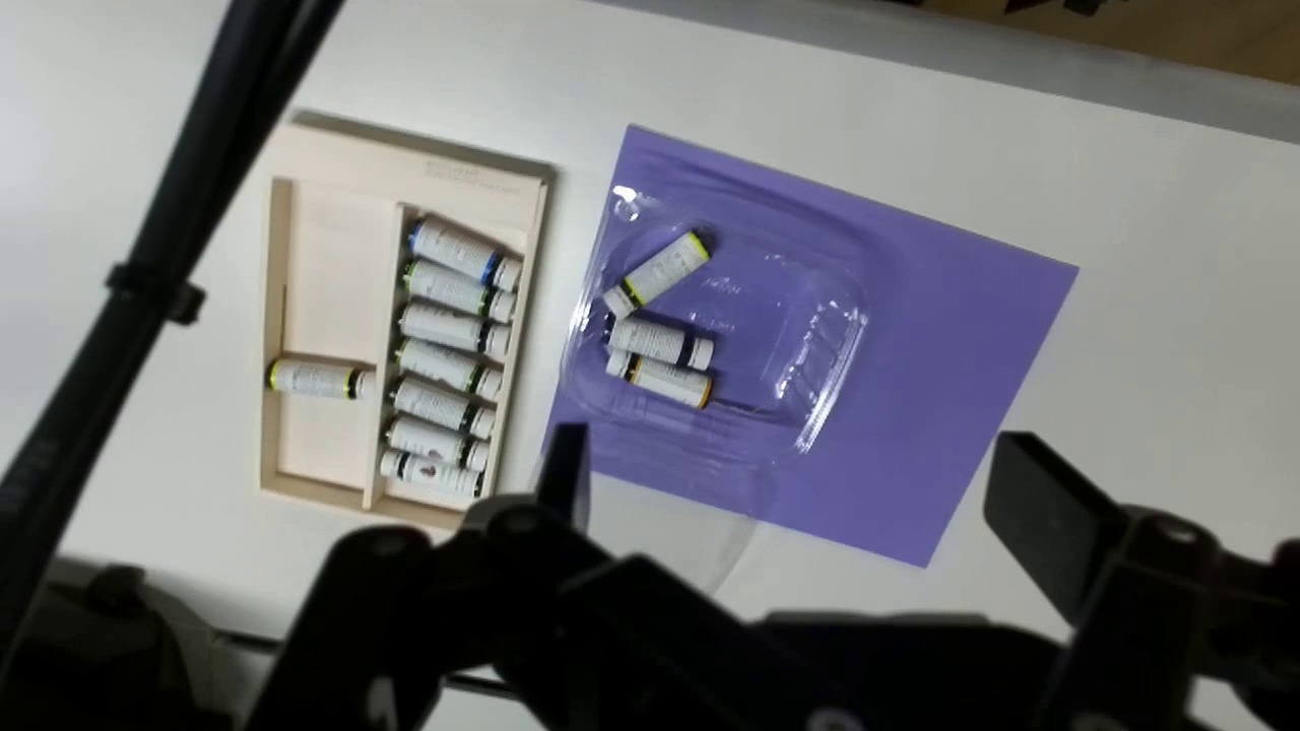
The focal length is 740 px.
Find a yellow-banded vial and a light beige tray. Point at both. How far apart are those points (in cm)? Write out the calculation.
Yellow-banded vial: at (296, 377), depth: about 54.6 cm
Light beige tray: at (359, 176), depth: about 49.1 cm
Difference across the image: about 15.0 cm
Depth difference = 54.6 - 49.1 = 5.5 cm
Straight-line distance = sqrt(difference across the image^2 + depth difference^2) = sqrt(15.0^2 + 5.5^2) = 16.0 cm
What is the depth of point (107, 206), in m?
0.531
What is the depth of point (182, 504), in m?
0.619
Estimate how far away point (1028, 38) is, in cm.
47.9
